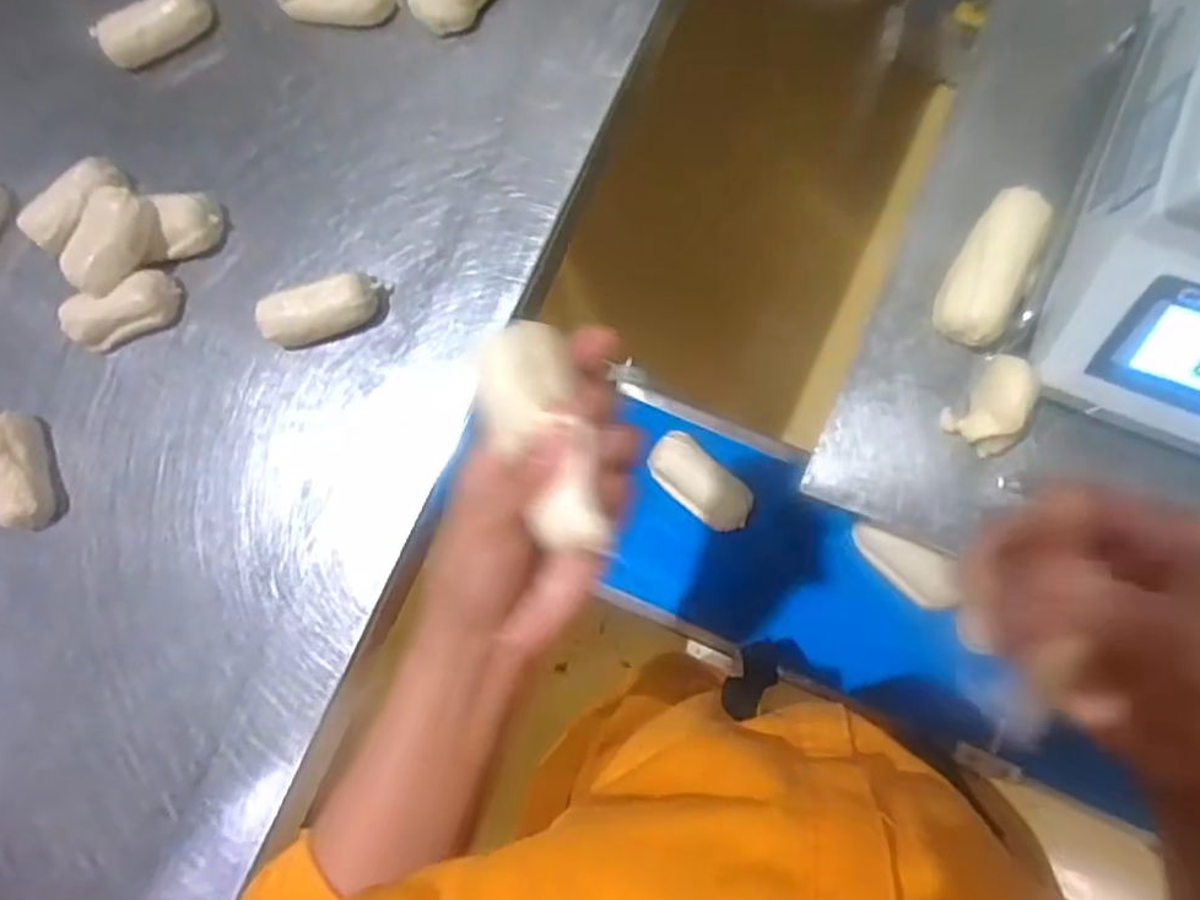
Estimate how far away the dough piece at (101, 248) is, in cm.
57.4
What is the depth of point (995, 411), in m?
0.403
